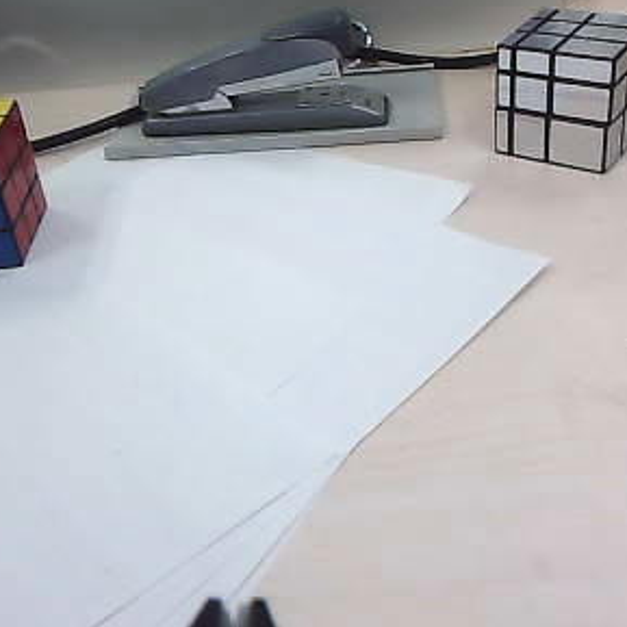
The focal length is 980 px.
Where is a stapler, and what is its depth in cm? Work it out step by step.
Location: (272, 81)
Edge pixels: (260, 36), (266, 132)
Size in pixels = √((266 − 260)² + (132 − 36)²) = 96 px
Actual size ≈ 5.0 cm
Depth = focal length × actual size / size in pixels = 980 × 5.0 / 96 = 51.0 cm
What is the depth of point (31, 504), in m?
0.311
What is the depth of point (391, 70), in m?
0.582
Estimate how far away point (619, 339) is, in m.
0.357
